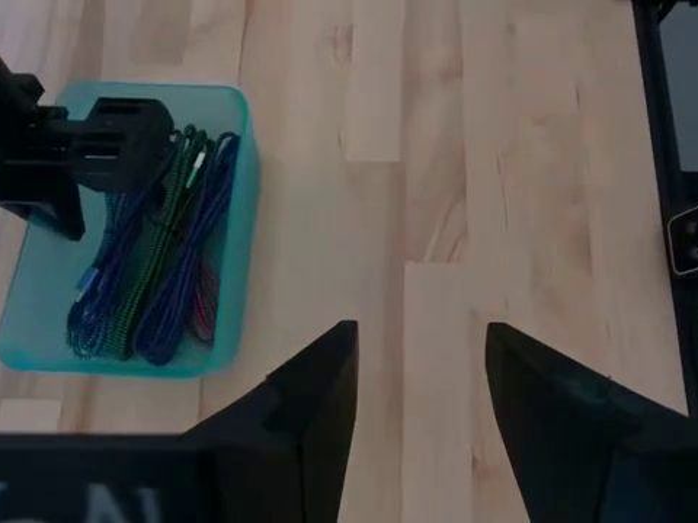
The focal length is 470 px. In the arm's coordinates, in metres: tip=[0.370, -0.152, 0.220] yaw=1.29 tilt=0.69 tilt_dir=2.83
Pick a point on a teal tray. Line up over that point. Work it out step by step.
Teal tray: at (31, 349)
Going straight down, the gripper lands at: (392, 402)
Gap right in the picture ≈ -0.247 m
Gap up in the picture ≈ 0.033 m
Picture right, in the arm's axes = (cos(yaw), sin(yaw)) = (cos(1.29), sin(1.29)) = (0.277, 0.961)
Picture up, in the arm's axes = (-sin(yaw), cos(yaw)) = (-0.961, 0.277)
Move = gap right × picture right + gap up × picture up = -0.247 × (0.277, 0.961) + 0.033 × (-0.961, 0.277) = (-0.100, -0.228) m
Target = tip + move = (0.370, -0.152) + (-0.100, -0.228) = (0.270, -0.380) m
Distance to move = √((-0.100)² + (-0.228)²) = 0.249 m
Lined up before moving (within 0.02 m)? 0.249 ≥ 0.02, so no
